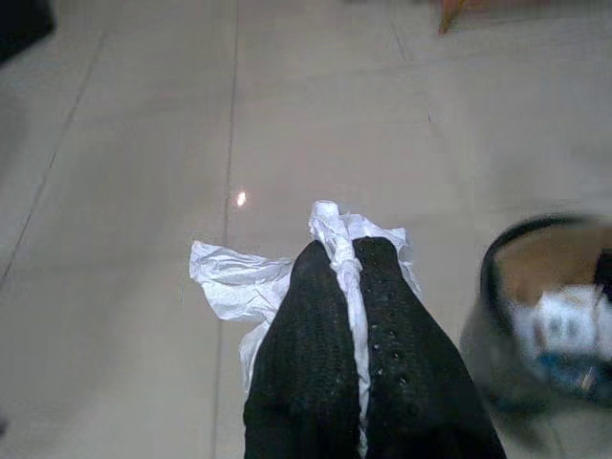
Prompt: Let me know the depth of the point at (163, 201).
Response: Approx. 0.919 m.

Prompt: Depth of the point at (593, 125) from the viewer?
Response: Approx. 0.922 m.

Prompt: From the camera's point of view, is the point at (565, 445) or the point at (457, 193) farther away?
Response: The point at (457, 193).

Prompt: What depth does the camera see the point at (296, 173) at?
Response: Approx. 0.925 m.

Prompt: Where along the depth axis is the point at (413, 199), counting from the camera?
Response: Approx. 0.864 m.

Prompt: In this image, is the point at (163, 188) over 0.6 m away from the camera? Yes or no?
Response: Yes.

